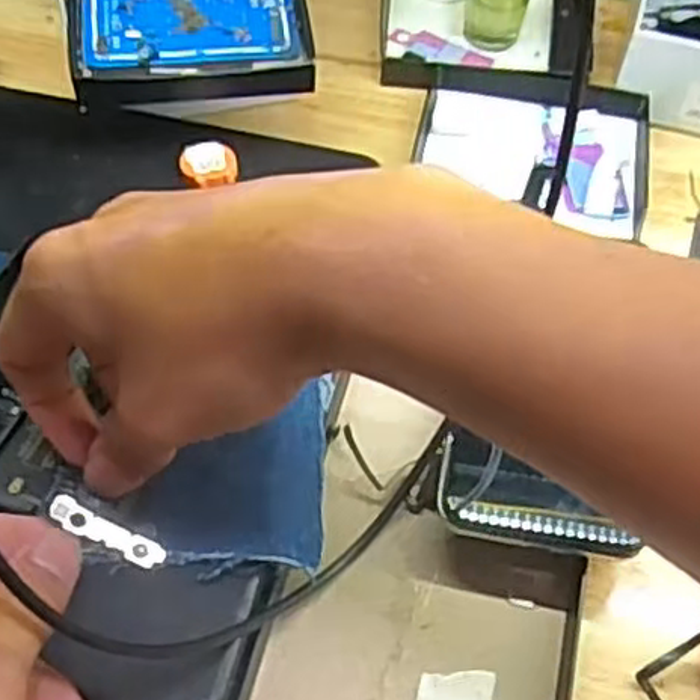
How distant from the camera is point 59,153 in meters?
0.415

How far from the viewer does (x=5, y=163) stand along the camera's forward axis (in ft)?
1.371

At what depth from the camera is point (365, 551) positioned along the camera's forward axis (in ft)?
1.086

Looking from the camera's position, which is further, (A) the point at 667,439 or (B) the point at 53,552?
(B) the point at 53,552

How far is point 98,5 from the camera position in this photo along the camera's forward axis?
0.424 meters

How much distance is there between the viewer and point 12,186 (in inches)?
16.09

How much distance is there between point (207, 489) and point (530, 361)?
0.501ft

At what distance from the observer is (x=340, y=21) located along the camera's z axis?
20.10 inches

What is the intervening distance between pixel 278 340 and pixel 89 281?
2.23 inches

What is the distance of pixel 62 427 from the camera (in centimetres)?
30.3

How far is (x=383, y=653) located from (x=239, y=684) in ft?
0.164

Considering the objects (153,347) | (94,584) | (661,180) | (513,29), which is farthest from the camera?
(513,29)

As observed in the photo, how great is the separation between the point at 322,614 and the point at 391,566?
0.098ft

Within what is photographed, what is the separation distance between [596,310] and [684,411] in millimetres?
26

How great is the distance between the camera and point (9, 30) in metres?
0.498

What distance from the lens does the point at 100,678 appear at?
0.930 feet

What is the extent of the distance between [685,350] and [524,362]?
0.100 ft

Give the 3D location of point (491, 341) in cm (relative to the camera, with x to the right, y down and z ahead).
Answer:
(2.8, -0.1, 19.6)

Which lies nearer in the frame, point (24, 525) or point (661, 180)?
point (24, 525)

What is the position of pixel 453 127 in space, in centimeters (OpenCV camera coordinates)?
(4.8, -10.3, 46.4)

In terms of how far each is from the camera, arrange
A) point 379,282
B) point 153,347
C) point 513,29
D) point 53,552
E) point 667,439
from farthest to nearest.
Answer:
point 513,29
point 53,552
point 153,347
point 379,282
point 667,439

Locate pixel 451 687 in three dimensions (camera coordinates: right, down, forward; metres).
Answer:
(0.033, 0.108, 0.304)

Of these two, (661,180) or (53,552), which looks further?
(661,180)
